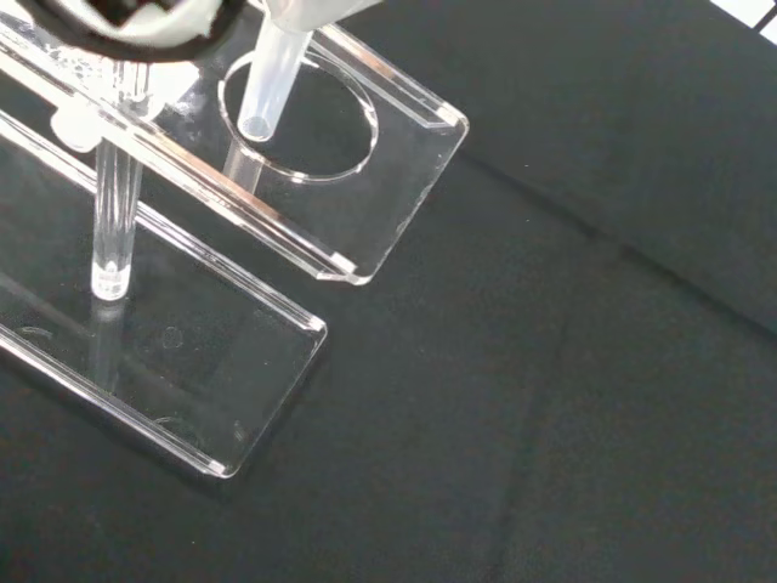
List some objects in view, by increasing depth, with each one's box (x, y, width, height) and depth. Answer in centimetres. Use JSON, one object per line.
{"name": "clear plastic test tube", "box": [91, 62, 58, 239], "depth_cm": 27.4}
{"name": "clear acrylic rack", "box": [0, 0, 467, 477], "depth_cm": 36.4}

